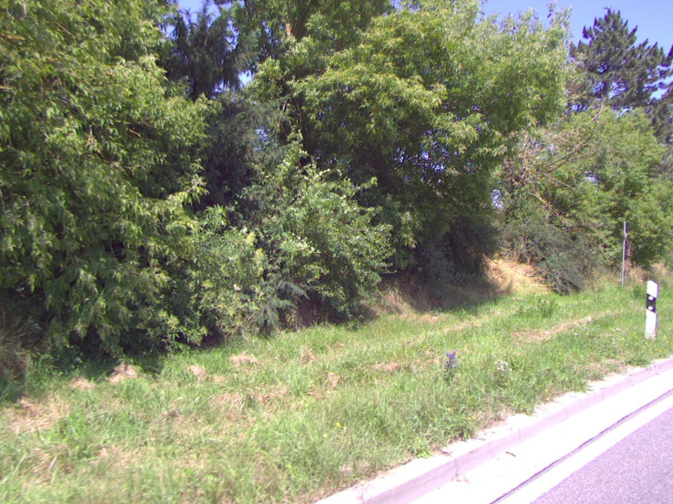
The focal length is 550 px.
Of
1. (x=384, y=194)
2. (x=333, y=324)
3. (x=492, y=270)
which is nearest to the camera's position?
(x=333, y=324)

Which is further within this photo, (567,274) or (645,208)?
(645,208)

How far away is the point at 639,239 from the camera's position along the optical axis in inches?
983

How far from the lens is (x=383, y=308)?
40.5 ft

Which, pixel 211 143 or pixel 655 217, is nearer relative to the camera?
pixel 211 143

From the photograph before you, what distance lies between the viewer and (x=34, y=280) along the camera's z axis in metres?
5.77

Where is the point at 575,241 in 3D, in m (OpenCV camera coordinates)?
(8.48, -0.35, 21.32)

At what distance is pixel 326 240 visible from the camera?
10.4 meters

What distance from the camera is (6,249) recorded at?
17.4 ft

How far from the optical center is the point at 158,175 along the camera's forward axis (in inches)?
318

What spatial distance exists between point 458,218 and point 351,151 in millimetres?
4466

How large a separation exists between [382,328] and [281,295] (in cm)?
215

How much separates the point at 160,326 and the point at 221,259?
1298 millimetres

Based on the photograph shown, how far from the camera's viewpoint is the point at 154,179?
756 centimetres

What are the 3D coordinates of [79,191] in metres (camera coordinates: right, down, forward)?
(-2.69, -0.61, 5.49)

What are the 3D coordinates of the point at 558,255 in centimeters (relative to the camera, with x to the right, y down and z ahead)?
(720, 10, 1942)

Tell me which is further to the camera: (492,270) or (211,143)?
(492,270)

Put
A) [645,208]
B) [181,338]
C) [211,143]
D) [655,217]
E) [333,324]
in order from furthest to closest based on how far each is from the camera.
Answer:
1. [655,217]
2. [645,208]
3. [333,324]
4. [211,143]
5. [181,338]

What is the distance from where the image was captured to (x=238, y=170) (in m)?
9.56

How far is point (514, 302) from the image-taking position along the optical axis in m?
15.4

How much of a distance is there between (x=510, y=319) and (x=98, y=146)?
8.69 meters

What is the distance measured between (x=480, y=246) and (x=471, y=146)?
4.63 metres

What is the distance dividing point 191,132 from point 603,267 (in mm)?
19446
